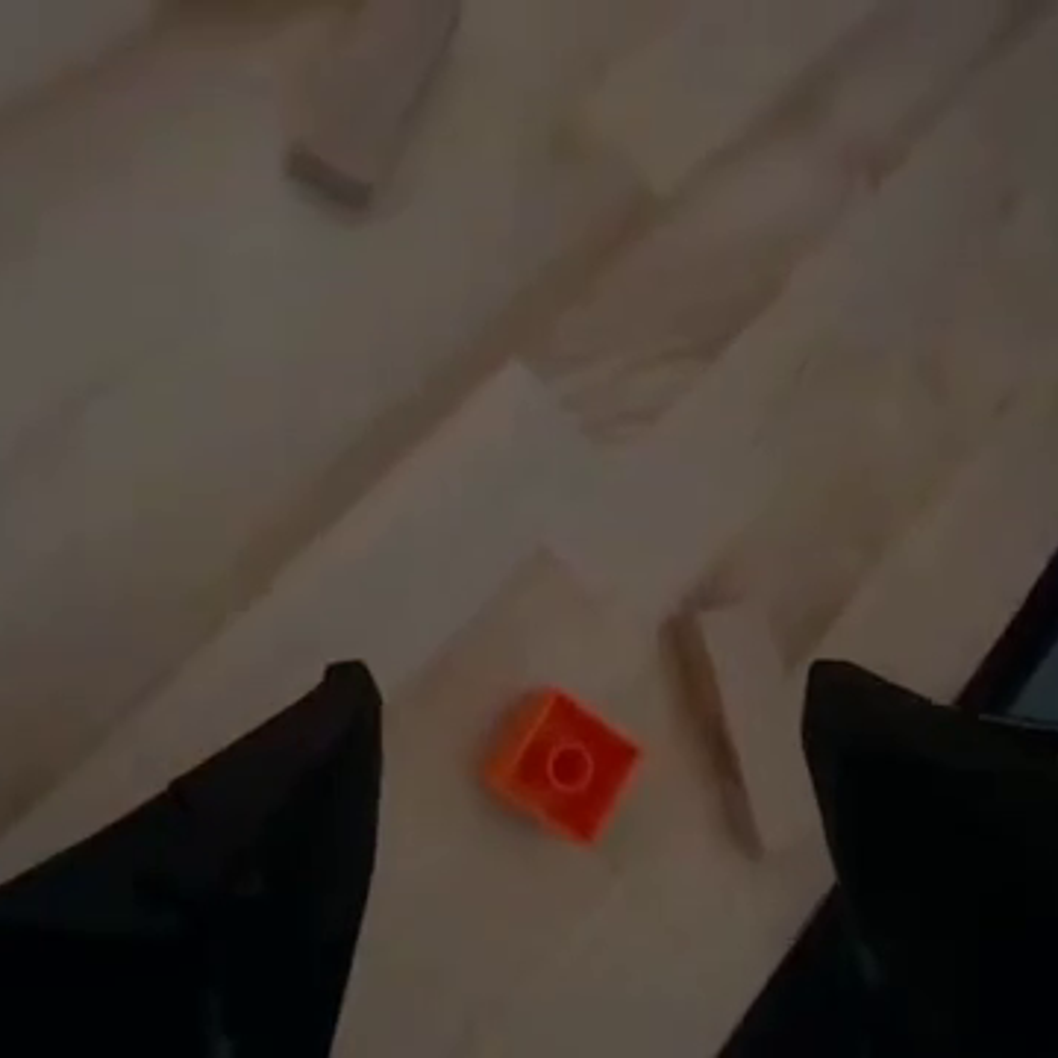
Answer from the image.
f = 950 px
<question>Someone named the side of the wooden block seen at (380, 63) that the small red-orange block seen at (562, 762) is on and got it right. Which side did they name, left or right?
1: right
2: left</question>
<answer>1</answer>
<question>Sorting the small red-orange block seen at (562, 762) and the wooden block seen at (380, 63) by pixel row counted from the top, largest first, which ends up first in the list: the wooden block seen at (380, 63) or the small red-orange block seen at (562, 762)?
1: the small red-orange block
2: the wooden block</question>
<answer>1</answer>
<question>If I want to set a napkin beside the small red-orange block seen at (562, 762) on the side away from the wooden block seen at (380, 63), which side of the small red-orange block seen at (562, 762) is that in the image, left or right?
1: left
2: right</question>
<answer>2</answer>
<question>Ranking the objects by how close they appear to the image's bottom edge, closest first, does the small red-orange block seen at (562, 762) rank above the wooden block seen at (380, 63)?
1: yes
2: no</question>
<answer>1</answer>
